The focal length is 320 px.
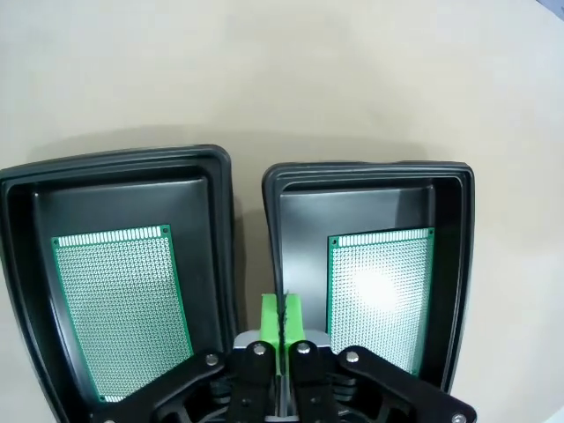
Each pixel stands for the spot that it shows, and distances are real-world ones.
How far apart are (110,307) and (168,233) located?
63 mm

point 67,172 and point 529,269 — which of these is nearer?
point 67,172

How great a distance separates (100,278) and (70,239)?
0.099ft

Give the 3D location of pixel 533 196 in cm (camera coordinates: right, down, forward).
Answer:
(23.1, -1.8, 22.7)

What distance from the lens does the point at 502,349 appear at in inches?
9.36

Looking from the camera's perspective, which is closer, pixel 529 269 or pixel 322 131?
pixel 322 131

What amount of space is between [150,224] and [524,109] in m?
0.316

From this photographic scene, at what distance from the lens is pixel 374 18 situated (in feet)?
0.606

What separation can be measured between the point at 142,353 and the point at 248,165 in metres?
0.136

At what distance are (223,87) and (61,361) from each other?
204 millimetres

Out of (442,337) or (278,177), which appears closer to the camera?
(278,177)

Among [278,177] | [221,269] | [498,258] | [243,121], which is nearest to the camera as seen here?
[278,177]

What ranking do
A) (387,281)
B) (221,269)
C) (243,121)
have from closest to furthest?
(221,269) → (243,121) → (387,281)

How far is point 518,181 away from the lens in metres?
0.221

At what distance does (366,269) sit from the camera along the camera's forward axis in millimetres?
194

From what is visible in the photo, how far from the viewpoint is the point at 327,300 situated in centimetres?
19.2

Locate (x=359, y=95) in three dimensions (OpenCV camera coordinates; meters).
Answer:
(0.049, -0.076, 0.188)

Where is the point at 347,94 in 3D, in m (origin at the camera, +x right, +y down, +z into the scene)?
(0.041, -0.076, 0.186)

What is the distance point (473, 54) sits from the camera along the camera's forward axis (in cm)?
20.2

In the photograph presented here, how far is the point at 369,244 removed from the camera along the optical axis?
0.192 metres

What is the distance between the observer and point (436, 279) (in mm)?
200

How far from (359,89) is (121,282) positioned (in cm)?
18.9

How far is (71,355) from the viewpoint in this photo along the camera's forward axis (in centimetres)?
16.7
